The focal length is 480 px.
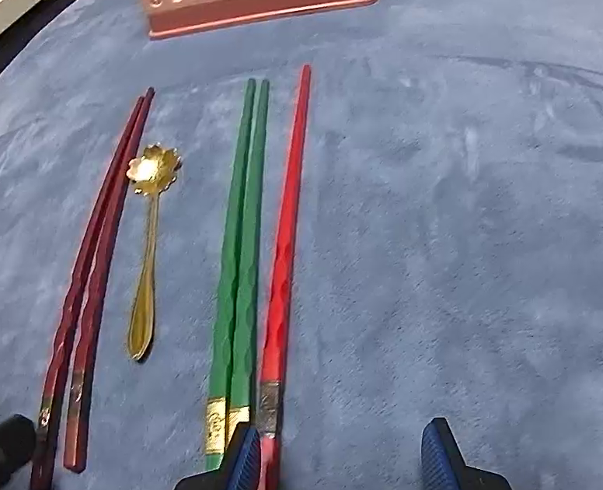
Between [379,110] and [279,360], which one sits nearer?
[279,360]

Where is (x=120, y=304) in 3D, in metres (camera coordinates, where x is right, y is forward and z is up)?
(-0.078, 0.196, -0.024)

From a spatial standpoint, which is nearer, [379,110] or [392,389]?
[392,389]

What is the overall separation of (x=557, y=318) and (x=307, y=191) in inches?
4.67

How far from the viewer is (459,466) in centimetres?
9.2

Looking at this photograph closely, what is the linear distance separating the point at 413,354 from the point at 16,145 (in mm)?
321

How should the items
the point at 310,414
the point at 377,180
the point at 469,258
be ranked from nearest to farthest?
the point at 310,414
the point at 469,258
the point at 377,180

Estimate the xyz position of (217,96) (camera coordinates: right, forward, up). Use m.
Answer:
(-0.052, 0.284, 0.092)

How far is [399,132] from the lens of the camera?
0.758 feet

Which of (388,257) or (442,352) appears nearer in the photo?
(442,352)

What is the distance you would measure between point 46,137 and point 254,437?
0.29 meters

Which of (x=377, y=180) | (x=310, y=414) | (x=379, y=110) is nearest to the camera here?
(x=310, y=414)

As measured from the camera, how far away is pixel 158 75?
1.055ft

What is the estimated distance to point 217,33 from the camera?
0.35m

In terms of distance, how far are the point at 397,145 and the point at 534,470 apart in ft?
0.51

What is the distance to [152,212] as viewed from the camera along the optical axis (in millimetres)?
228

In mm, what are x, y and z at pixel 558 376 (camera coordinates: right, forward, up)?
(86, 141, -42)

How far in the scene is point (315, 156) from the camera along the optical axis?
0.756 feet

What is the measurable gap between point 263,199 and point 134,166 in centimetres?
7.5

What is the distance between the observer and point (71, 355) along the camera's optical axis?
0.612 feet

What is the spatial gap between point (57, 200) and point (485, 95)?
9.68 inches

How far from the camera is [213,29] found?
1.157 ft

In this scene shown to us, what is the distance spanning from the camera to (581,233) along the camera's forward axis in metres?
0.17
